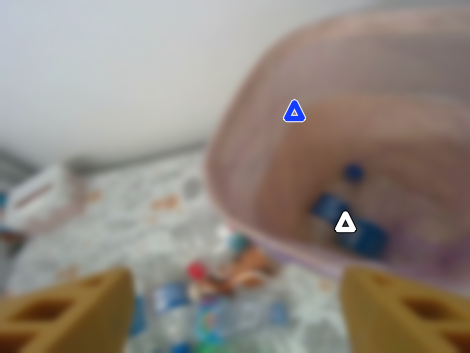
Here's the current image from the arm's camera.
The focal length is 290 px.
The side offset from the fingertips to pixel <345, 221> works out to 16 cm to the right.
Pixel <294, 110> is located 31 cm from the end effector's fingertips.
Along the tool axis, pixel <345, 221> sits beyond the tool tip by 29 cm.
